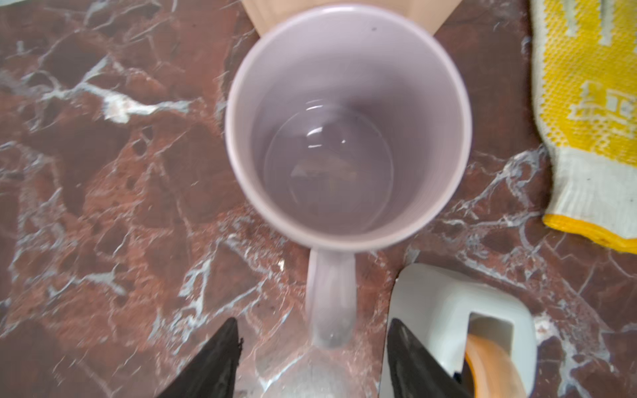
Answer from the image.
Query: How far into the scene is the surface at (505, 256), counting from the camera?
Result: Close to 164 mm.
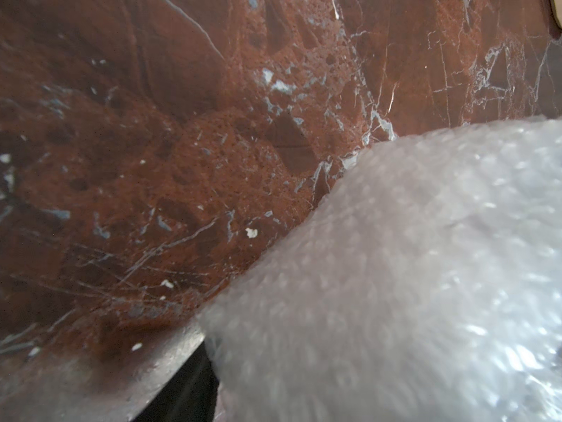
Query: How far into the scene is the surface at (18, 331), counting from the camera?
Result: Close to 84 mm.
